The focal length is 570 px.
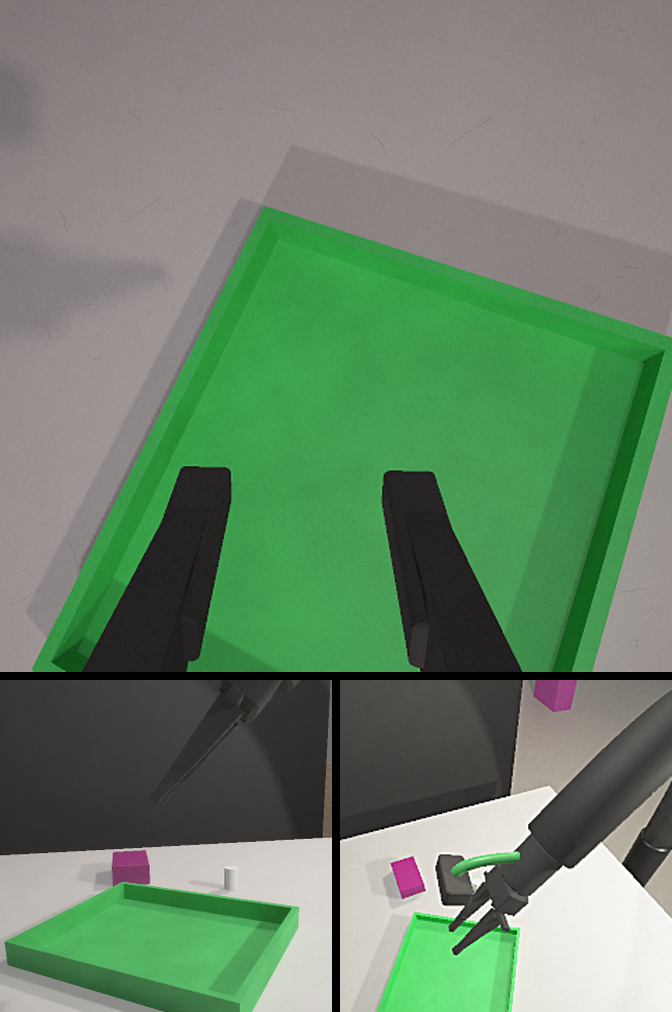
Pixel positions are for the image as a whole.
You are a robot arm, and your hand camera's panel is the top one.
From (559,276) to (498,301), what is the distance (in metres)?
0.04

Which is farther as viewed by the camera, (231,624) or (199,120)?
(199,120)

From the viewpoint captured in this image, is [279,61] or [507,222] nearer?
[507,222]

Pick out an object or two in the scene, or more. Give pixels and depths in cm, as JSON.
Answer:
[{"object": "tray", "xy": [360, 401], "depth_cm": 25.1}]

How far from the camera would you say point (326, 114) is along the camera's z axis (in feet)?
1.00

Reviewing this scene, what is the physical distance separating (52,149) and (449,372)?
253 mm

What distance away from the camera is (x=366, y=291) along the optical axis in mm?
267

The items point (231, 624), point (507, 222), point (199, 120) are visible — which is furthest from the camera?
point (199, 120)

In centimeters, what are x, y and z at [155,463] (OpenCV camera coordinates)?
(-7.7, 5.5, 23.7)

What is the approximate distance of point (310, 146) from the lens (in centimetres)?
29.9

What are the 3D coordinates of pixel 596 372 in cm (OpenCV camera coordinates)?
(10.9, 1.5, 24.6)

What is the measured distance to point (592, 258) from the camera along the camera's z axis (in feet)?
0.87

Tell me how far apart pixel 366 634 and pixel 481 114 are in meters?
0.25

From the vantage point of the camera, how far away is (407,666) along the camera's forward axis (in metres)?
0.22

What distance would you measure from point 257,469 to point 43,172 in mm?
210

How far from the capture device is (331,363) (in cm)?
25.8

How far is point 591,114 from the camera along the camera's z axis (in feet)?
0.95

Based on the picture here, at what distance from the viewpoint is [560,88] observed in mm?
295
